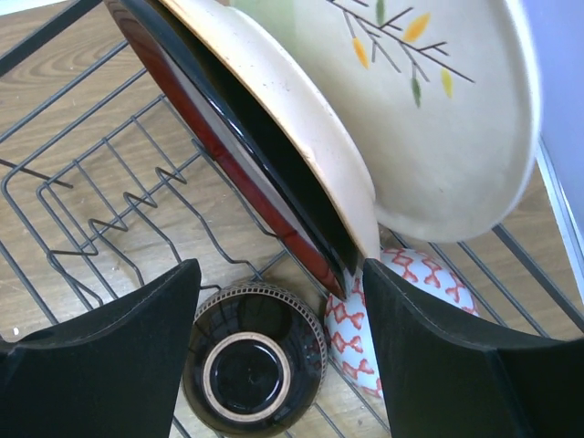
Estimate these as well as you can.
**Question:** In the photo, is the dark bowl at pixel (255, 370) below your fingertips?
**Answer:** Yes

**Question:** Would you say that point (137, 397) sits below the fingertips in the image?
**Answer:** Yes

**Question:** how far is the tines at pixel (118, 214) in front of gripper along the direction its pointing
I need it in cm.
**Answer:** 12.7 centimeters

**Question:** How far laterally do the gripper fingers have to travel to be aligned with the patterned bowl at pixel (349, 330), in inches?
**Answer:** Right by 1.7 inches

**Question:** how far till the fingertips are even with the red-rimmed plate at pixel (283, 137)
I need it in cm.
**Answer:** 2.0 centimeters

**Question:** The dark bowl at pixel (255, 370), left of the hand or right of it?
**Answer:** Left

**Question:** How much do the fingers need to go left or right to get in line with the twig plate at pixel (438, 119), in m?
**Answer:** Right by 0.070 meters

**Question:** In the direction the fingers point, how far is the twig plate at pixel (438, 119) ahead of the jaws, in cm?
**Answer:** 5.5 centimeters

